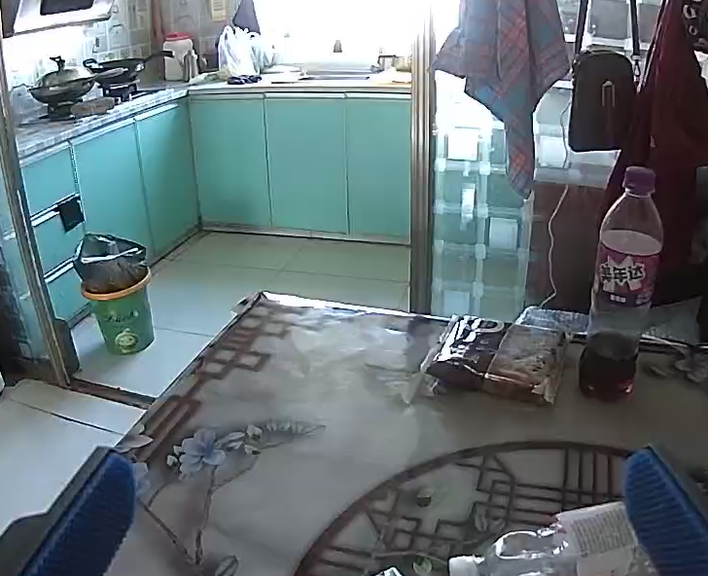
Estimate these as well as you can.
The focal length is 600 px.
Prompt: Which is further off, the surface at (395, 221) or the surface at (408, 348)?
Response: the surface at (395, 221)

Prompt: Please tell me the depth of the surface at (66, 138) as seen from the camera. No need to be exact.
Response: ~207 centimeters

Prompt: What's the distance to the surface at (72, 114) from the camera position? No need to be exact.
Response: ~228 centimeters

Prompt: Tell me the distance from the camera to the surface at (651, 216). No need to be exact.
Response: ~52 centimeters

